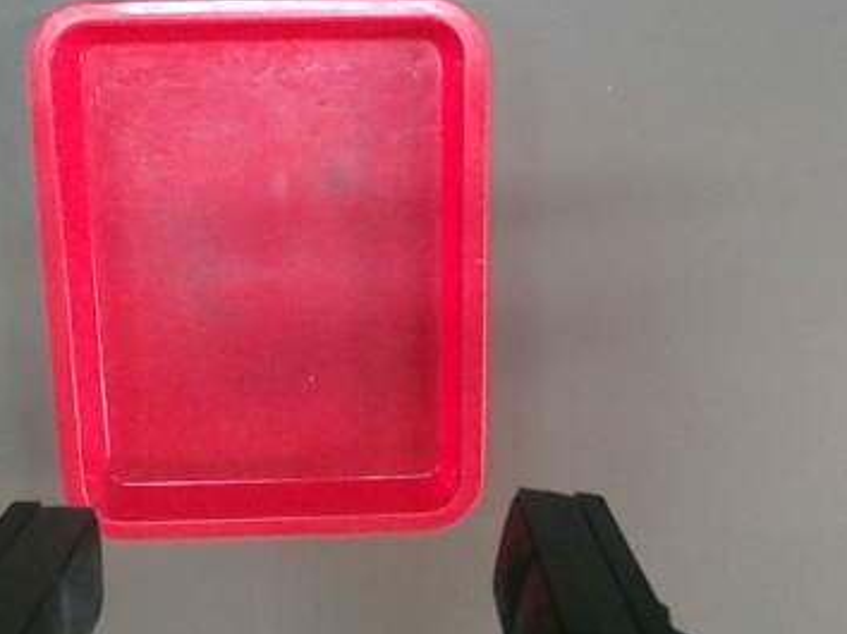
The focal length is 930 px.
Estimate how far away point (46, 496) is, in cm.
60.6
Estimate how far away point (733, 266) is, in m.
0.593
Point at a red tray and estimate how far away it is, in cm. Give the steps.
Location: (259, 171)
Edge pixels: (257, 2), (264, 535)
Apparent size = √((264 − 257)² + (535 − 2)²) = 533 px
Physical size ≈ 32.8 cm
Distance from the camera = focal length × physical size / apparent size = 930 × 32.8 / 533 = 57.2 cm
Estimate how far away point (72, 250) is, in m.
0.557
